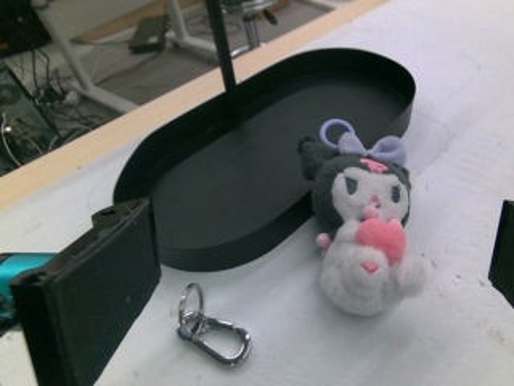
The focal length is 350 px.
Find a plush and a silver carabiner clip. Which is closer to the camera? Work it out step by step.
Plush: at (370, 277), depth ≈ 17.5 cm
Silver carabiner clip: at (193, 317), depth ≈ 22.1 cm
Compare the depths: 17.5 < 22.1
Closer: plush
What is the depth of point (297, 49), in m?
0.46
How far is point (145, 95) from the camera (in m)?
1.65
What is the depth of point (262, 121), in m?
0.35
